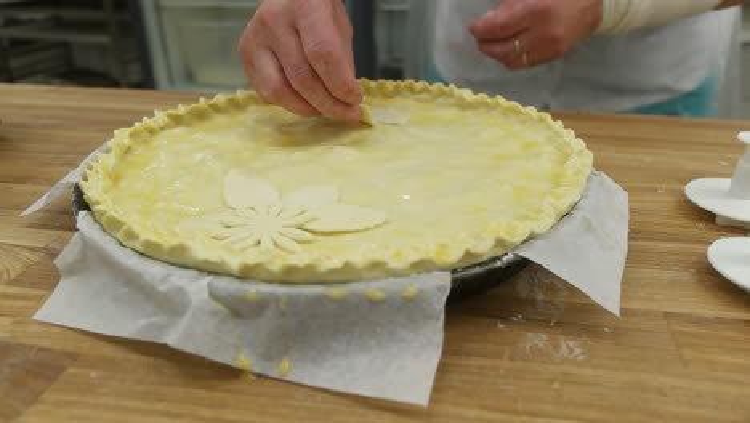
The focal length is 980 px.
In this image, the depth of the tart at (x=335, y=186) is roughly 71cm.
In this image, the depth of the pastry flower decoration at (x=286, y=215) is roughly 65cm.
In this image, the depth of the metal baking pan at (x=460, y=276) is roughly 60cm.
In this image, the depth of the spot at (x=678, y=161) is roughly 86cm.
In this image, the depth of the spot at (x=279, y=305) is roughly 58cm.
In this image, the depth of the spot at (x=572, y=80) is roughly 100cm.
